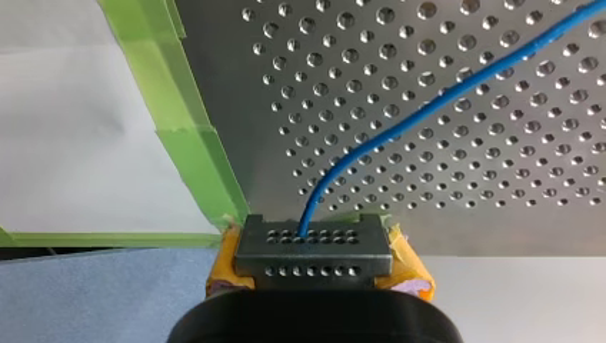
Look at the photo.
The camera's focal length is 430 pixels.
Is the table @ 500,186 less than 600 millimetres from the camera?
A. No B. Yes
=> B
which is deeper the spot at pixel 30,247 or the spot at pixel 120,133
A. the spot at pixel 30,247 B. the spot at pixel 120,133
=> A
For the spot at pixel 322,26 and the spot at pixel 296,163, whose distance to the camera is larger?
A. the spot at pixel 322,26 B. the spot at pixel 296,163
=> B
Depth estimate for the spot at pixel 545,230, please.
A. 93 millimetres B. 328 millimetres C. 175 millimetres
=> B
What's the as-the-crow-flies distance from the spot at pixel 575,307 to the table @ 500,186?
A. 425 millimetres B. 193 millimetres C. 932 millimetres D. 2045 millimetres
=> B
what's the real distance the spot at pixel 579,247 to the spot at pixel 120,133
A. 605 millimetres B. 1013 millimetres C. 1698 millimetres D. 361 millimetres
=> D
